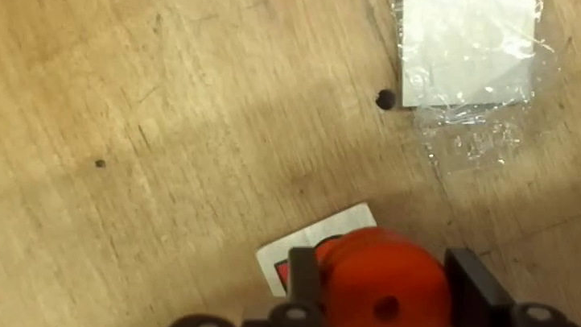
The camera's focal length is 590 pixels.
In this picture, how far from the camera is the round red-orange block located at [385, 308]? about 16.4 centimeters
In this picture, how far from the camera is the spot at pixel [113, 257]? about 27.0 centimeters
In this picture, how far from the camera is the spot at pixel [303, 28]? about 26.7 centimeters
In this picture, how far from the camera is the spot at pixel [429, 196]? about 26.4 centimeters
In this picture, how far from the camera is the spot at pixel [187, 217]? about 26.9 centimeters
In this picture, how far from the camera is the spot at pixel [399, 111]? about 26.5 centimeters
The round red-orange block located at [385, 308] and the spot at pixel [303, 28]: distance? about 14.5 centimeters
